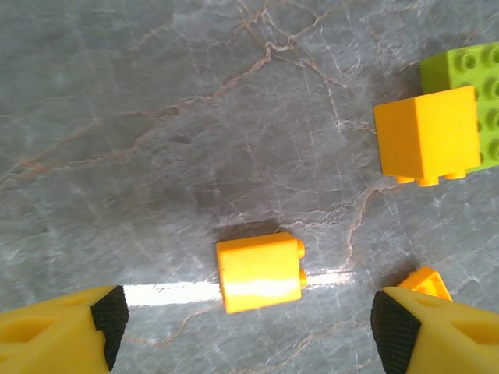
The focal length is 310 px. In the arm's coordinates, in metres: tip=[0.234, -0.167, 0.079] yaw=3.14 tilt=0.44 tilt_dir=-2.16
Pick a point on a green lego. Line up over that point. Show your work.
Green lego: at (468, 65)
Where the gripper would land: (223, 253)
Offset right in the image ≈ 0.124 m
Offset up in the image ≈ 0.088 m
Image right, in the arm's axes = (cos(yaw), sin(yaw)) = (cos(3.14), sin(3.14)) = (-1.000, 0.002)
Image up, in the arm's axes = (-sin(yaw), cos(yaw)) = (-0.002, -1.000)
Move = offset right × image right + offset up × image up = 0.124 × (-1.000, 0.002) + 0.088 × (-0.002, -1.000) = (-0.124, -0.088) m
Target = tip + move = (0.234, -0.167) + (-0.124, -0.088) = (0.110, -0.255) m
Length of the move = √((-0.124)² + (-0.088)²) = 0.152 m
Lined up before moving (within 0.02 m)? 0.152 ≥ 0.02, so no
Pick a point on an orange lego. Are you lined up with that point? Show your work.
Orange lego: at (262, 274)
Where the gripper would land: (223, 253)
Offset right in the image ≈ 0.018 m
Offset up in the image ≈ -0.011 m
Image right, in the arm's axes = (cos(yaw), sin(yaw)) = (cos(3.14), sin(3.14)) = (-1.000, 0.002)
Image up, in the arm's axes = (-sin(yaw), cos(yaw)) = (-0.002, -1.000)
Move = offset right × image right + offset up × image up = 0.018 × (-1.000, 0.002) + (-0.011) × (-0.002, -1.000) = (-0.018, 0.011) m
Target = tip + move = (0.234, -0.167) + (-0.018, 0.011) = (0.216, -0.156) m
Length of the move = √((-0.018)² + 0.011²) = 0.021 m
Lined up (within 0.02 m)? 0.021 ≥ 0.02, so no
